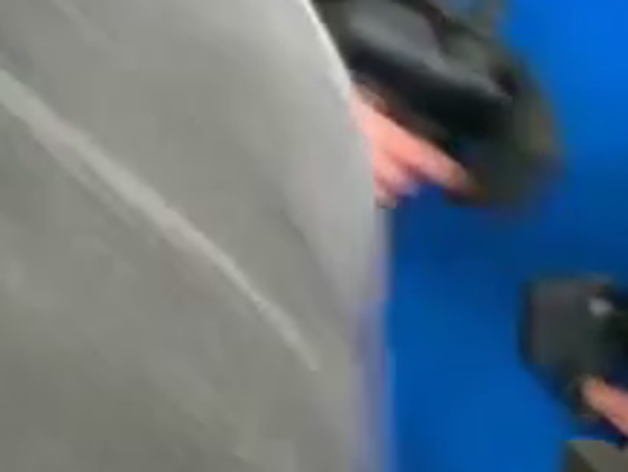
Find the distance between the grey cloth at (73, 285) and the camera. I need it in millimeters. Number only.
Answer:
65
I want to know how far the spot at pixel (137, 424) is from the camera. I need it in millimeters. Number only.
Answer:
64
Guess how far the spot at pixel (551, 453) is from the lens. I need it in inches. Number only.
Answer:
27.2
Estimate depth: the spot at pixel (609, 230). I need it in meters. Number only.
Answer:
0.689
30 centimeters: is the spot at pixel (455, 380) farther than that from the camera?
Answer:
yes
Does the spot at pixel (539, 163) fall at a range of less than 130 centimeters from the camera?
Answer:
yes
